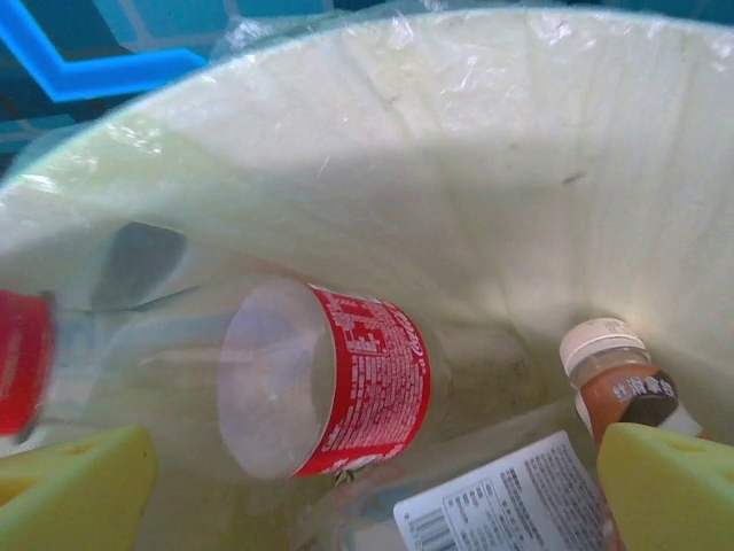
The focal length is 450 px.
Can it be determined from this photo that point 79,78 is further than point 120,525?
Yes

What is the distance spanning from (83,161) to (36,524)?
0.079 meters

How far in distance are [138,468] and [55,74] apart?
0.182m

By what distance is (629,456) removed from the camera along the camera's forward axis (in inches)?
3.32

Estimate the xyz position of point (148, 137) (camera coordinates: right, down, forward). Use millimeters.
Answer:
(-55, -36, 111)

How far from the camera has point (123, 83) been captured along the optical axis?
0.194 meters

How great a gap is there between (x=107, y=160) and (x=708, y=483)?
136mm

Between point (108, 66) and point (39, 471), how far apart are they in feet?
0.581

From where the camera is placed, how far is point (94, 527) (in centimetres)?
7.4

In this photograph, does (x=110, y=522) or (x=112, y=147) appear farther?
(x=112, y=147)

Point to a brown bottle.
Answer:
[625, 385]

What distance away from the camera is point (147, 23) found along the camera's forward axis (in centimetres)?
17.3

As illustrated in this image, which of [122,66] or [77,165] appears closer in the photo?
[77,165]

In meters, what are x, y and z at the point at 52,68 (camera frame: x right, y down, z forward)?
(-0.133, -0.089, 0.186)

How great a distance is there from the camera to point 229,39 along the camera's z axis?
0.593 feet

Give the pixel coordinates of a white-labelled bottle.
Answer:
[516,499]

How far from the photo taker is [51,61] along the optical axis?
0.183 metres

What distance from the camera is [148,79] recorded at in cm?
19.3

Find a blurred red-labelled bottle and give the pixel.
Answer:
(367,380)

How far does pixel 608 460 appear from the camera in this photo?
3.58 inches
